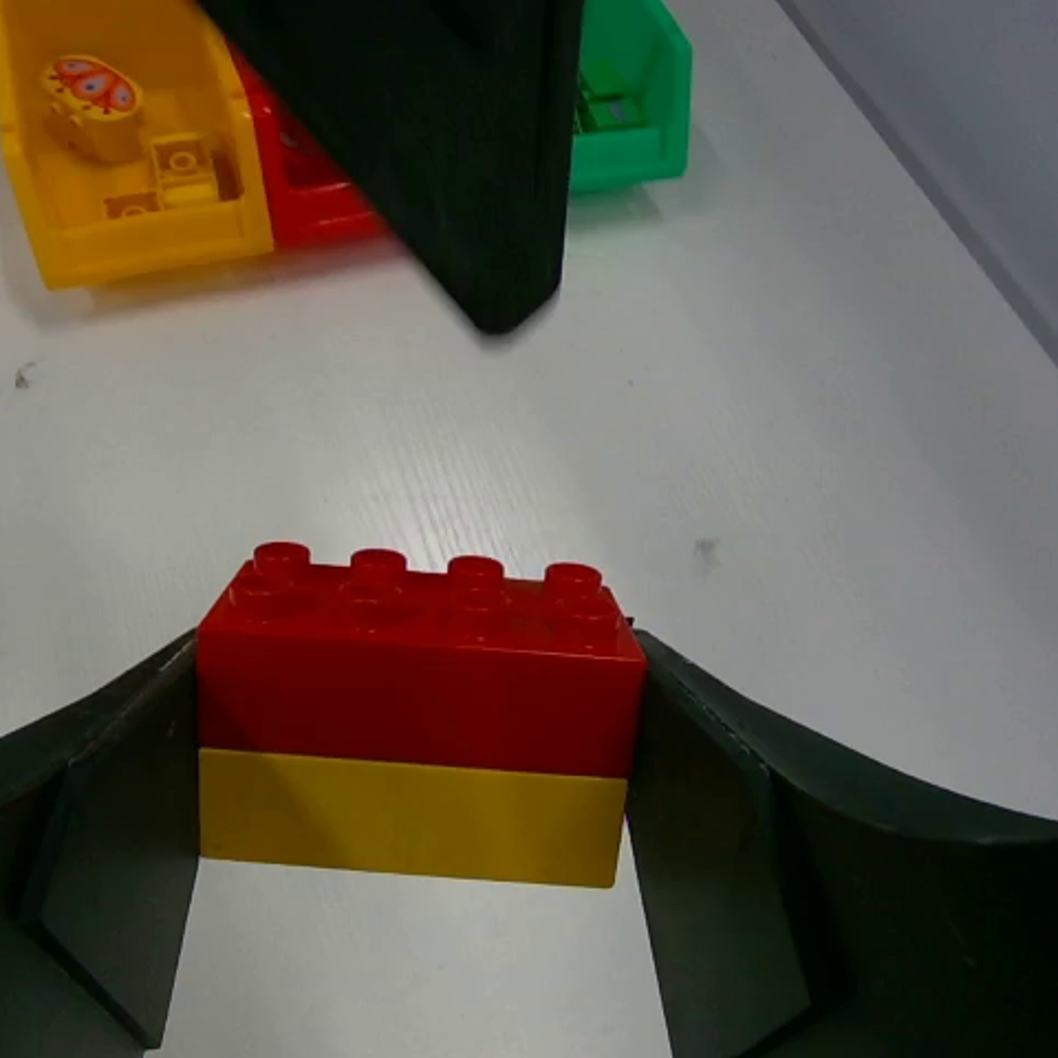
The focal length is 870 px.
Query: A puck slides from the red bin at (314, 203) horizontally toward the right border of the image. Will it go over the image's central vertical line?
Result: yes
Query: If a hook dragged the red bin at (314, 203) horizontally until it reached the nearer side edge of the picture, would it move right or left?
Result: left
